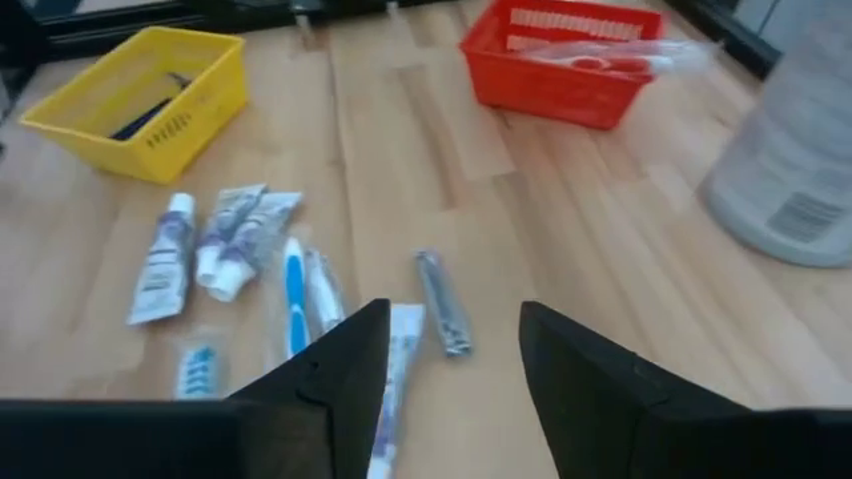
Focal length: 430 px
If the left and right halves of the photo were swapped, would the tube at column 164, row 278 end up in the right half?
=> yes
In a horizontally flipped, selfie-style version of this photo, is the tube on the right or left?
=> right
